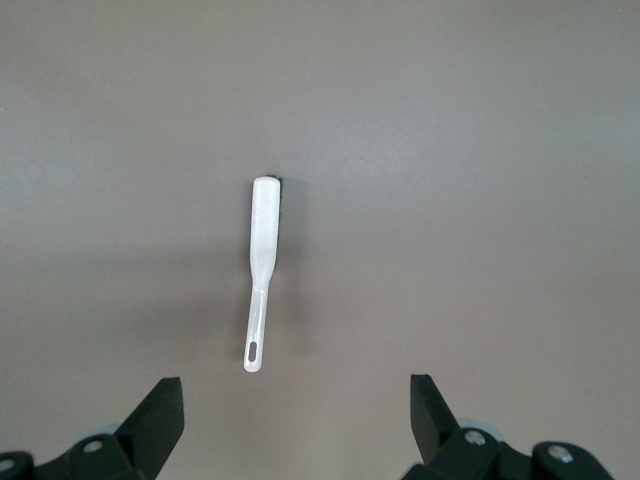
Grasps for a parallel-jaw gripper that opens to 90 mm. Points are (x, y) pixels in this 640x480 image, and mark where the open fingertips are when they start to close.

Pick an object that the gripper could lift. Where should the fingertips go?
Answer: [[245, 265], [282, 268]]

